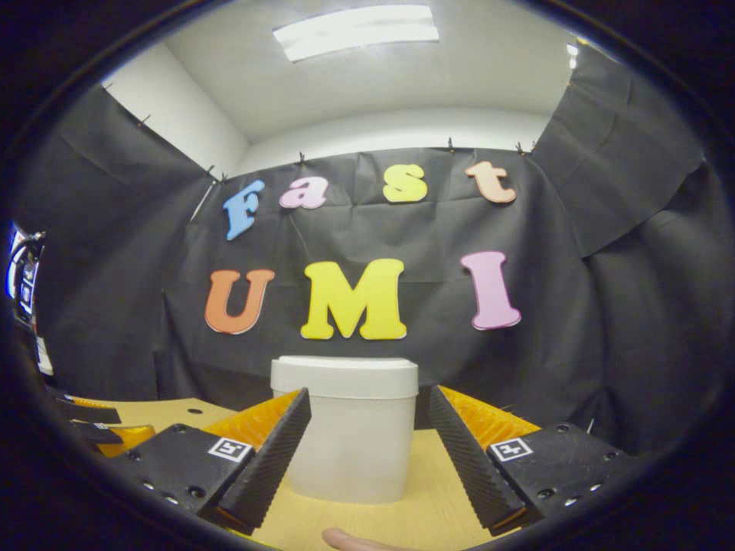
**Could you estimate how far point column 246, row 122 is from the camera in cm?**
~193.3 cm

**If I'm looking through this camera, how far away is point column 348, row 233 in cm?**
~93.2 cm

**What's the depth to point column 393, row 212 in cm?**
~94.1 cm

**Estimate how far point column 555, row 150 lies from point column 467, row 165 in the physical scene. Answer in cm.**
~47.7 cm

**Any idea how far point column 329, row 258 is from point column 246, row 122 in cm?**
~245.5 cm

